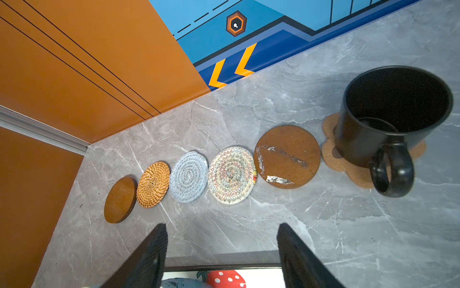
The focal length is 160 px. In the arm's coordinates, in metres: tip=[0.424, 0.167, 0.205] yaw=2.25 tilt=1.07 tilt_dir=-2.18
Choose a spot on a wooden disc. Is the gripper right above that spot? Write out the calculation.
Wooden disc: at (286, 152)
Going straight down, the gripper lands at: (280, 237)
Gap right in the image ≈ 0.033 m
Gap up in the image ≈ 0.119 m
Image right, in the arm's axes = (cos(yaw), sin(yaw)) = (cos(2.25), sin(2.25)) = (-0.628, 0.778)
Image up, in the arm's axes = (-sin(yaw), cos(yaw)) = (-0.778, -0.628)
Move = gap right × image right + gap up × image up = 0.033 × (-0.628, 0.778) + 0.119 × (-0.778, -0.628) = (-0.113, -0.049) m
New position = tip + move = (0.424, 0.167) + (-0.113, -0.049) = (0.311, 0.118) m
Length of the move = √((-0.113)² + (-0.049)²) = 0.123 m
Lined up (within 0.02 m)? 0.123 ≥ 0.02, so no
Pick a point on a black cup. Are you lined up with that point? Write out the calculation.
Black cup: at (396, 103)
Going straight down, the gripper lands at: (280, 237)
Gap right in the image ≈ 0.177 m
Gap up in the image ≈ 0.135 m
Image right, in the arm's axes = (cos(yaw), sin(yaw)) = (cos(2.25), sin(2.25)) = (-0.628, 0.778)
Image up, in the arm's axes = (-sin(yaw), cos(yaw)) = (-0.778, -0.628)
Move = gap right × image right + gap up × image up = 0.177 × (-0.628, 0.778) + 0.135 × (-0.778, -0.628) = (-0.216, 0.053) m
New position = tip + move = (0.424, 0.167) + (-0.216, 0.053) = (0.208, 0.220) m
Length of the move = √((-0.216)² + 0.053²) = 0.222 m
Lined up (within 0.02 m)? 0.222 ≥ 0.02, so no
